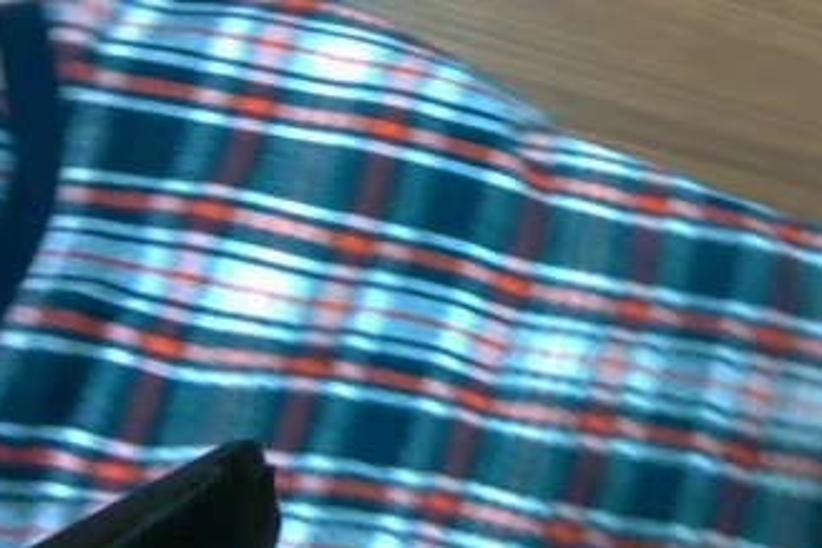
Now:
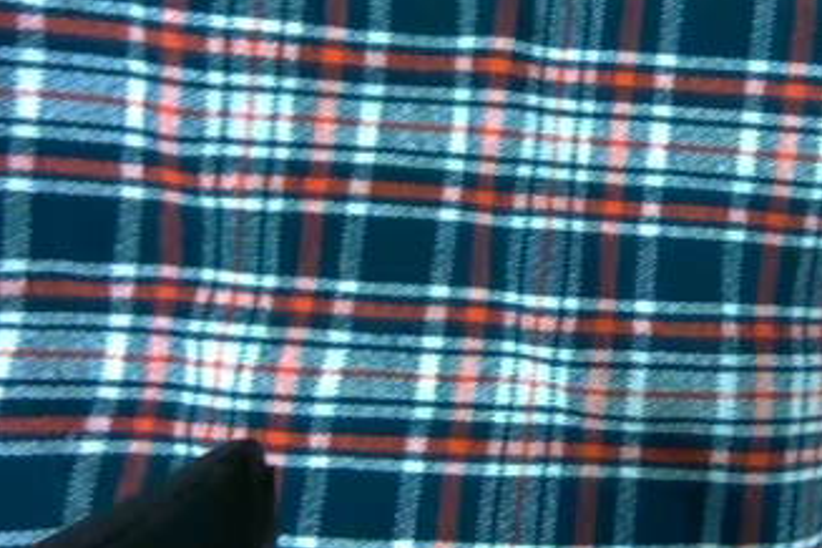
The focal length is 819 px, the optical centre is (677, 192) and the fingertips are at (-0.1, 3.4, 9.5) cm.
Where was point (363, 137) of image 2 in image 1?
[641, 382]
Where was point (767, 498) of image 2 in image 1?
out of view
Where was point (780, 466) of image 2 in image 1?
out of view
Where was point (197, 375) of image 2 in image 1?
out of view
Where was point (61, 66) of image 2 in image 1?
[408, 290]
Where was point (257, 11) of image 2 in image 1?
[574, 263]
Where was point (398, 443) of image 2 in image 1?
out of view
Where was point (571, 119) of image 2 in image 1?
out of view
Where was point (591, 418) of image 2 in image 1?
out of view
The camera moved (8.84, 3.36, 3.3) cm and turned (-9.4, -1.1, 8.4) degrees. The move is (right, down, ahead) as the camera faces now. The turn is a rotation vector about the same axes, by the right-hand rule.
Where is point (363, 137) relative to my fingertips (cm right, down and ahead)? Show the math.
Match in image 1: (641, 382)
Lens distortion: small
Corrected for the turn = (641, 382) rotated by (9.4, 1.1, -8.4) degrees = (675, 247)
Shift in x = 675 − 363 = 312 px
Pixels from centre = 675 − 677 = -2 px
Depth = (focal length × move right − pixels from centre × move ahead) / shift = (819 × 8.84 − (-2) × 3.3) / 312 = (7239.96 − (-6.6)) / 312 = 7246.56 / 312 = 23.2 cm
Right of the camera = (x − centre x) × depth / focal length = (363 − 677) × 23.2 / 819 = -8.9 cm
Down from the camera = (y − centre y) × depth / focal length = (137 − 192) × 23.2 / 819 = -1.6 cm
From the fingertips = (right, down, depth) − fingertips = (-8.9, -1.6, 23.2) − (-0.1, 3.4, 9.5) = (-8.8, -5.0, 13.7) cm
Is that point where the fingertips would close? no
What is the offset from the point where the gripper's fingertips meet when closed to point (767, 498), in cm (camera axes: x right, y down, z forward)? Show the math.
Match in image 1: out of view, so can't triangulate
Depth ≈ 24.5 cm
Right of the camera = (x − centre x) × depth / focal length = (767 − 677) × 24.5 / 819 = 2.7 cm
Down from the camera = (y − centre y) × depth / focal length = (498 − 192) × 24.5 / 819 = 9.2 cm
From the fingertips = (right, down, depth) − fingertips = (2.7, 9.2, 24.5) − (-0.1, 3.4, 9.5) = (2.8, 5.8, 15.0) cm
Is that point where the fingertips would close? no
